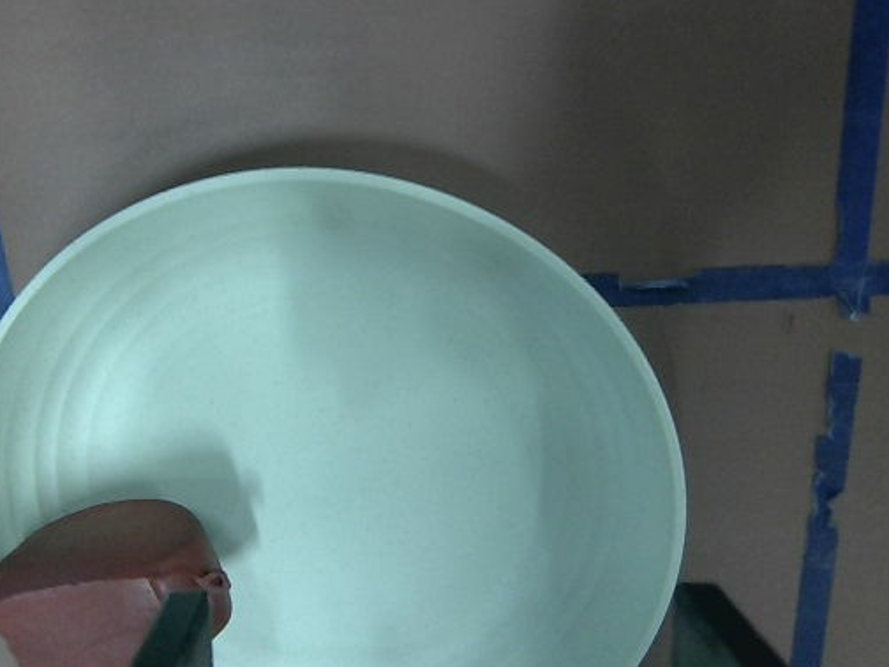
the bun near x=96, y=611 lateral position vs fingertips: left: 3in
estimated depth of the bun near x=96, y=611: 8in
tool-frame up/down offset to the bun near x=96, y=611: down: 1in
